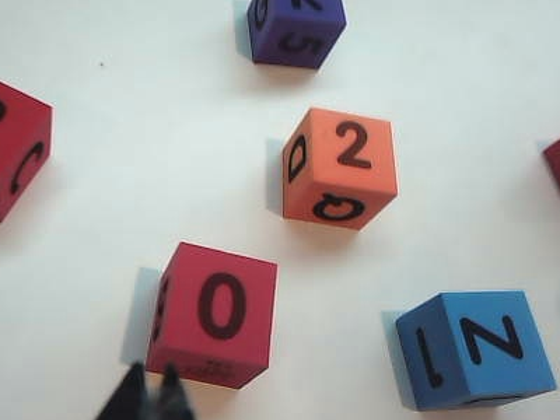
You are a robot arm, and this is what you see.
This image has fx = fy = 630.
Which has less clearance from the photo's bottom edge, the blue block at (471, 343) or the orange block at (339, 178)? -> The blue block.
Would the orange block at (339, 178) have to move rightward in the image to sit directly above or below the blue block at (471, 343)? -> Yes.
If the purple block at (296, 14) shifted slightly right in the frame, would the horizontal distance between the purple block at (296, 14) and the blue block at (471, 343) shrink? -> Yes.
